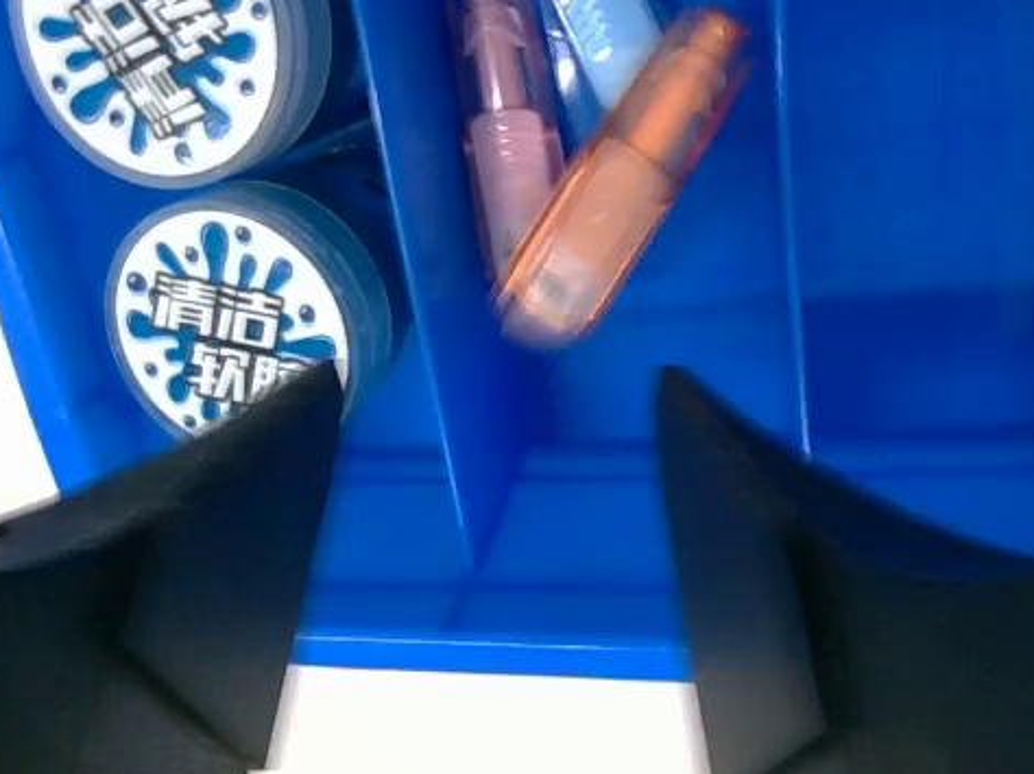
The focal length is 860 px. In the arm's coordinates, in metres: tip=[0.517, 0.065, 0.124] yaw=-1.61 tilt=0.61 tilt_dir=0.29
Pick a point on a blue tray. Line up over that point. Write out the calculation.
Blue tray: pixel (932, 247)
Spot straight below the gripper: (558, 284)
Gap right in the image ≈ 0.090 m
Gap up in the image ≈ 0.004 m
Image right, in the arm's axes = (cos(yaw), sin(yaw)) = (cos(-1.61), sin(-1.61)) = (-0.039, -0.999)
Image up, in the arm's axes = (-sin(yaw), cos(yaw)) = (0.999, -0.039)
Move = gap right × image right + gap up × image up = 0.090 × (-0.039, -0.999) + 0.004 × (0.999, -0.039) = (0.000, -0.090) m
Target = tip + move = (0.517, 0.065) + (0.000, -0.090) = (0.517, -0.025) m
Distance to move = √(0.000² + (-0.090)²) = 0.090 m
Lined up before the move (within 0.02 m)? 0.090 ≥ 0.02, so no
